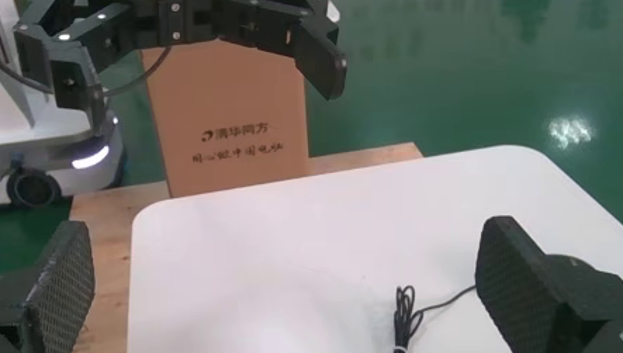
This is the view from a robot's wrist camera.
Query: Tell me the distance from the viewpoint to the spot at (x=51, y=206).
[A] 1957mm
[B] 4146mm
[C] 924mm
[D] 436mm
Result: [A]
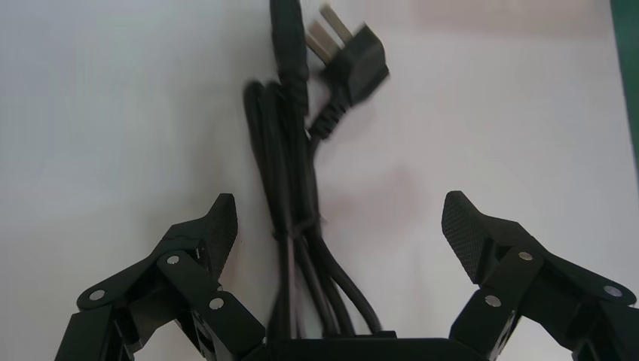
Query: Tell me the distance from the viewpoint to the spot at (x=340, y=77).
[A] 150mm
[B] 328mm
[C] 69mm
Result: [A]
